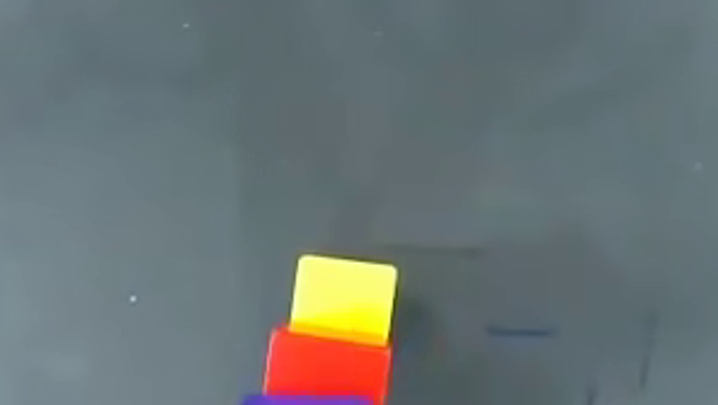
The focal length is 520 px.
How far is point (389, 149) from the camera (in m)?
0.240
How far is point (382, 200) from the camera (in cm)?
24.1
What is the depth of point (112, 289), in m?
0.255
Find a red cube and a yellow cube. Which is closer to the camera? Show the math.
Red cube: at (309, 364), depth ≈ 13.1 cm
Yellow cube: at (345, 297), depth ≈ 15.5 cm
Depths: 13.1 < 15.5
Answer: red cube
